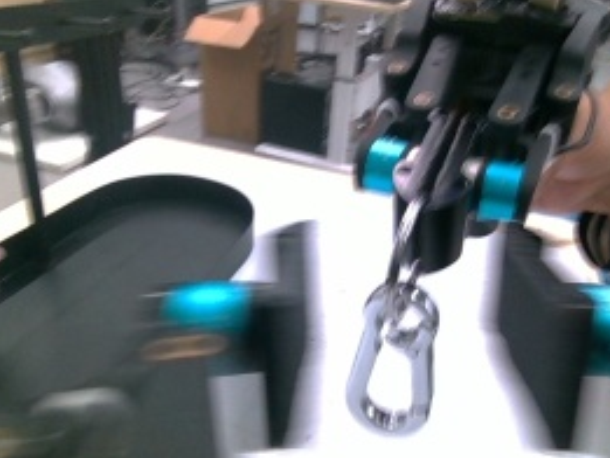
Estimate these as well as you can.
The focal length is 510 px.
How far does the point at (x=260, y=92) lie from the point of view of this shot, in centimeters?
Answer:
213.5 centimeters
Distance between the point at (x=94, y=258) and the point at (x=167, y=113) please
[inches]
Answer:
86.4 inches
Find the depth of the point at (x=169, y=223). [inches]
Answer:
19.4 inches
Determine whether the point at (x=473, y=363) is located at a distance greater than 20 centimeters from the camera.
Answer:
yes
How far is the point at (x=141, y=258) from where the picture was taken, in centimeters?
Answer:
44.1 centimeters
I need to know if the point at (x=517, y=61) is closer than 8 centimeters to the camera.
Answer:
no
